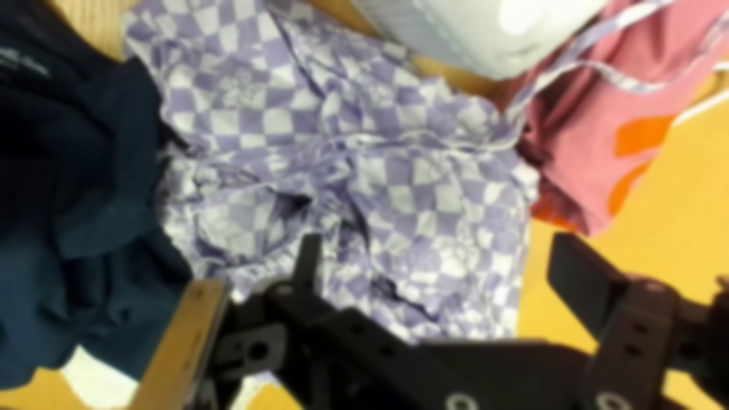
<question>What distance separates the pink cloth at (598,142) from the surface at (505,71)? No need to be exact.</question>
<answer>13 centimeters</answer>
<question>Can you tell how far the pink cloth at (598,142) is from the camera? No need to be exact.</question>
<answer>23 centimeters</answer>
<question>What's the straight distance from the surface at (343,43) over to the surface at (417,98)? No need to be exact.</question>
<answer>5 centimeters</answer>
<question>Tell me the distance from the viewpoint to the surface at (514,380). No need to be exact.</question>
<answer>8 centimeters</answer>
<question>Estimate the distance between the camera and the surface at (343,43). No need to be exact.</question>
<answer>23 centimeters</answer>
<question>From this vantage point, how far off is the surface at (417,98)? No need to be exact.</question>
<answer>23 centimeters</answer>
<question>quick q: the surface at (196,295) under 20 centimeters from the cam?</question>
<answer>yes</answer>
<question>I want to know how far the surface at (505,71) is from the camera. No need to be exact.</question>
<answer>13 centimeters</answer>
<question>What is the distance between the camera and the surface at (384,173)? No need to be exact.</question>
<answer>22 centimeters</answer>
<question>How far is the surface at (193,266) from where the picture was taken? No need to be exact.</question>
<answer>25 centimeters</answer>
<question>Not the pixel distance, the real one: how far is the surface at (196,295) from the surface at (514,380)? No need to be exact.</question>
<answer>8 centimeters</answer>
